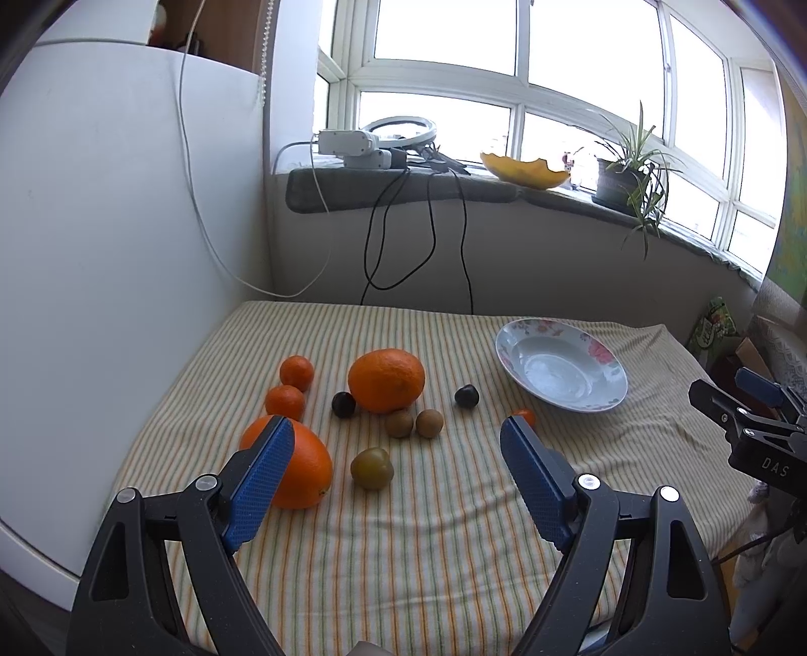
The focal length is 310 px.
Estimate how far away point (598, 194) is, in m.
0.581
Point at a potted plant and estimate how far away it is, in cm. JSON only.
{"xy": [634, 183], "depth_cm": 43.9}
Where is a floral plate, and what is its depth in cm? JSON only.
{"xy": [556, 361], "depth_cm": 37.2}
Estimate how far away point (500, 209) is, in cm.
51.6
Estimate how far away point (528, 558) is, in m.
0.172
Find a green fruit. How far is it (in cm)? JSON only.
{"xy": [371, 468], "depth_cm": 21.9}
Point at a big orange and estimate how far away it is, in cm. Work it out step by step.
Pixel: (385, 381)
Edge pixels: (350, 390), (423, 370)
Span in pixels = √((423 − 350)² + (390 − 370)²) = 76 px
Real span ≈ 7.0 cm
Distance from the camera = focal length × real span / span in pixels = 310 × 7.0 / 76 = 28.6 cm
